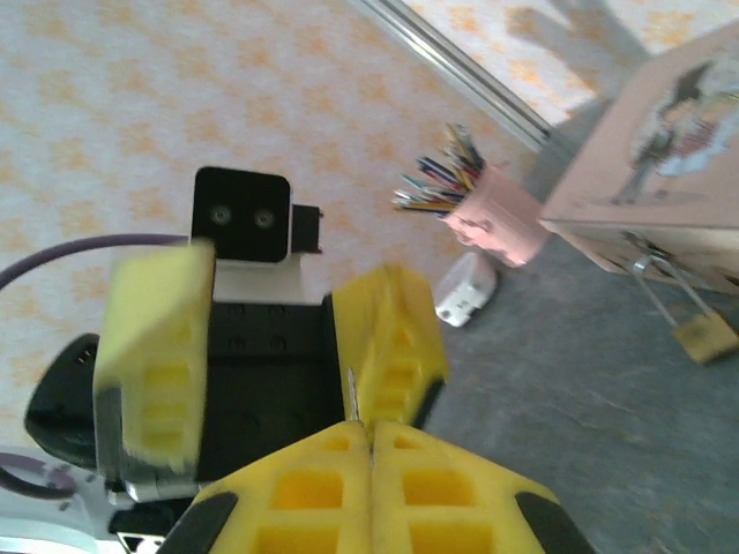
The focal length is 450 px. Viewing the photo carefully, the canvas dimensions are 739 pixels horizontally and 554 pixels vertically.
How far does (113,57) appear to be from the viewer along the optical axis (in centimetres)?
66.3

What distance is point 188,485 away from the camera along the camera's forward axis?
0.448ft

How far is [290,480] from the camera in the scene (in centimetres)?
7.1

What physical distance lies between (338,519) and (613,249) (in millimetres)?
360

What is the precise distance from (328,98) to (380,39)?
0.449 feet

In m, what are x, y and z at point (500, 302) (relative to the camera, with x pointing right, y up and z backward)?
(0.159, -0.037, -0.568)

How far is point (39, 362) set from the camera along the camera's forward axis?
0.650m

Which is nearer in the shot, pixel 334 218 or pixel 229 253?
pixel 229 253

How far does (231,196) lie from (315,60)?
62.1 cm

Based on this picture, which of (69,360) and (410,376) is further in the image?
(69,360)

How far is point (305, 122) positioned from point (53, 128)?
1.193 feet

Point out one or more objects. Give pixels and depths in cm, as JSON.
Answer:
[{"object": "pink tin", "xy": [658, 150], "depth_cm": 31.6}, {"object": "key", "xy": [353, 398], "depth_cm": 14.7}, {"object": "brass padlock", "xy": [704, 337], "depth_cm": 28.4}]

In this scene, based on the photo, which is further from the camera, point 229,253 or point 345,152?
point 345,152

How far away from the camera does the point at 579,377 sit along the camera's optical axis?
0.382m

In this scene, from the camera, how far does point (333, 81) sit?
0.737 meters

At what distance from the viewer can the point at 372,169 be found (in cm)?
75.4

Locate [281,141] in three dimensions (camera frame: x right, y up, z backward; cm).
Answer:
(-14.9, 21.1, -72.0)

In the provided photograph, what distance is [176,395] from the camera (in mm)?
112
